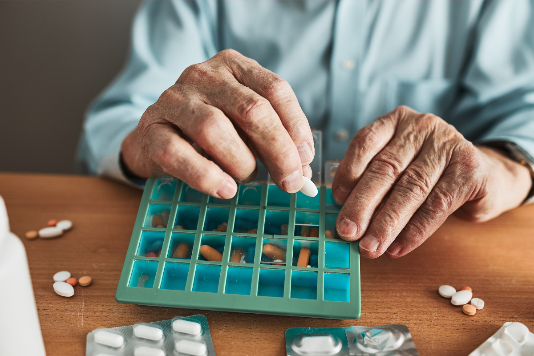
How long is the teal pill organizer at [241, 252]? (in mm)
Probably 190 millimetres.
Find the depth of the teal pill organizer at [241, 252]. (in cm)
Approximately 41.7 centimetres.
